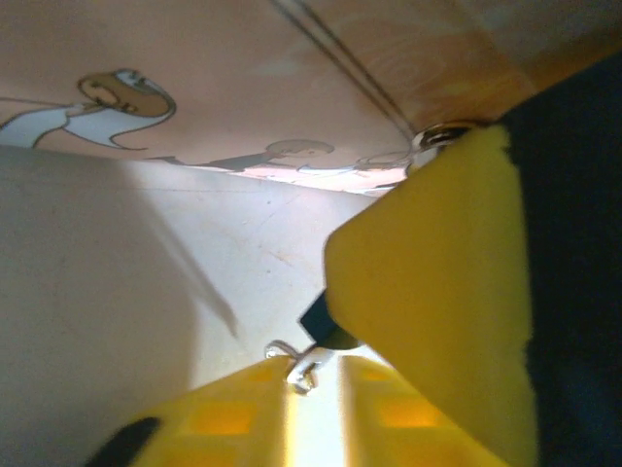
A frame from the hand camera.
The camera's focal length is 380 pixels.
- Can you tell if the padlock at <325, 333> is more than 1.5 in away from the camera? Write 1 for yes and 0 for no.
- 1
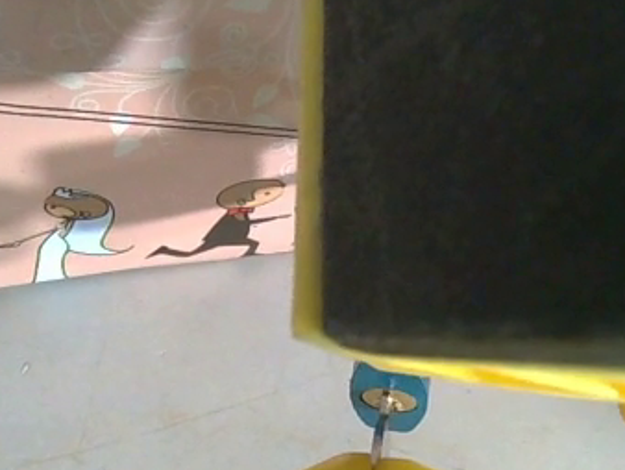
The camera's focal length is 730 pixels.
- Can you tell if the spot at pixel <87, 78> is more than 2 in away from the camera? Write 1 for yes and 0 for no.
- 1
